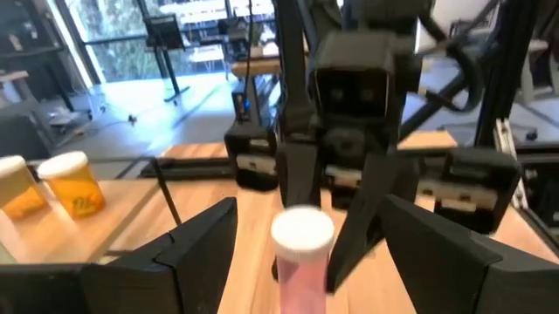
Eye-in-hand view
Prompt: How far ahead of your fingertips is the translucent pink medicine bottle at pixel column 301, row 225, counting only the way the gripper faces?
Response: Estimated 0.7 cm.

